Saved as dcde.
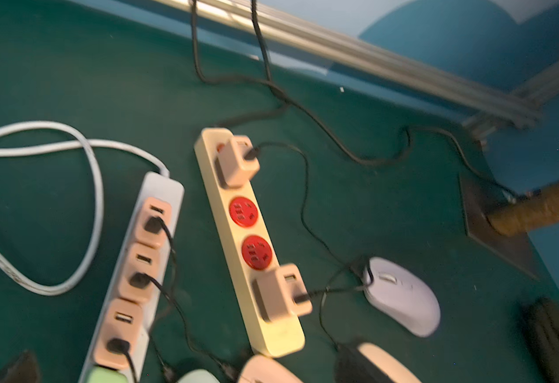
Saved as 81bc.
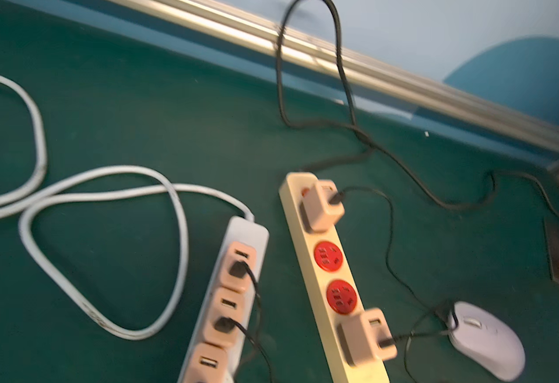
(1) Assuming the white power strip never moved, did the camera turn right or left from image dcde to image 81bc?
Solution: Left.
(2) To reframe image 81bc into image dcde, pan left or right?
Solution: Right.
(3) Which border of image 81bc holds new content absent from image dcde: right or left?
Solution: Left.
